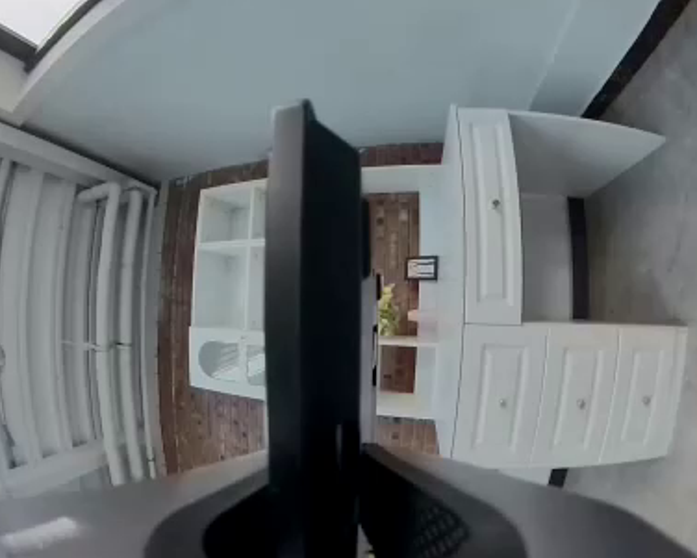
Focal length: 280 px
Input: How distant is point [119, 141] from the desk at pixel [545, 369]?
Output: ~215.4 centimetres
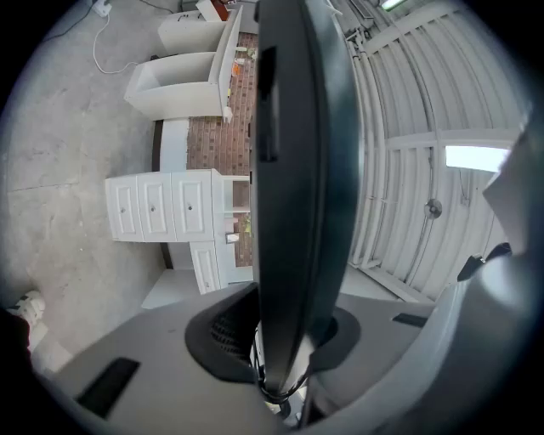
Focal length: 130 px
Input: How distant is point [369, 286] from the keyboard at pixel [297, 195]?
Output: ~215.1 centimetres
